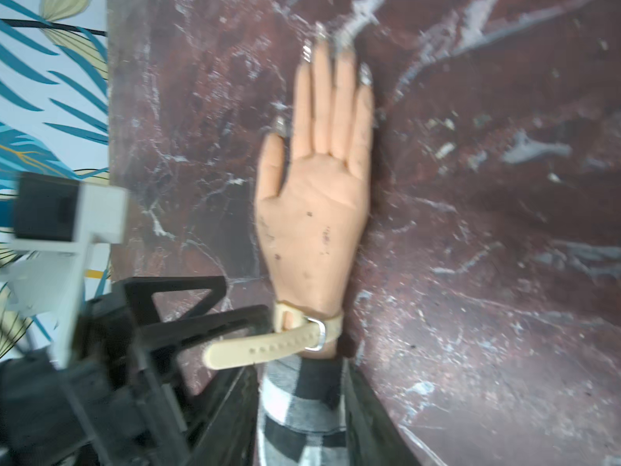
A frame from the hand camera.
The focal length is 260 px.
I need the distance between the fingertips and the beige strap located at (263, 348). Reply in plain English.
The distance separating the beige strap located at (263, 348) from the fingertips is 5 centimetres.
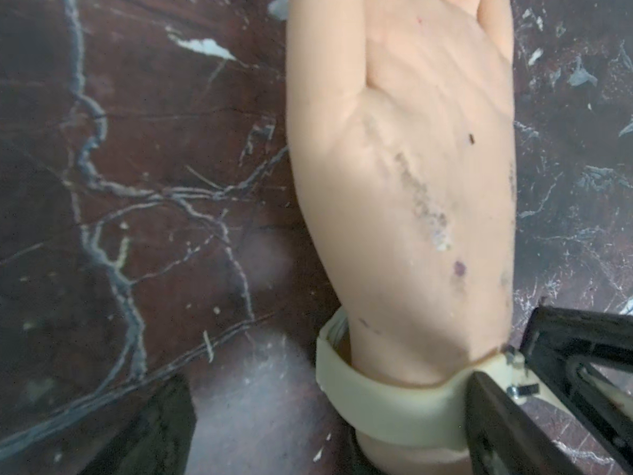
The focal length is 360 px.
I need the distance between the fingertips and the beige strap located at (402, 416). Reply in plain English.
The distance separating the beige strap located at (402, 416) from the fingertips is 2 centimetres.
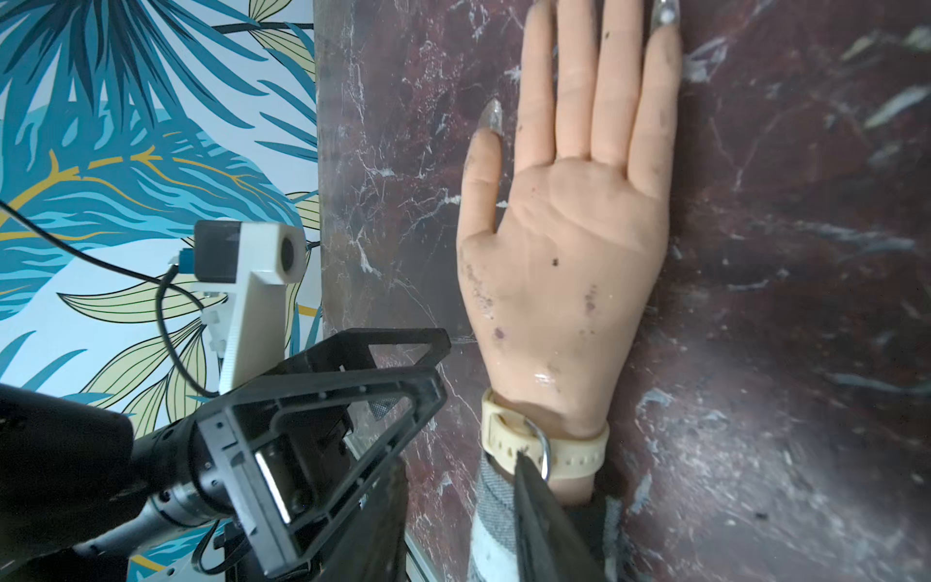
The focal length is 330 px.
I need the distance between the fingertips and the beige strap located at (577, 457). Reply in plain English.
The distance separating the beige strap located at (577, 457) from the fingertips is 6 centimetres.
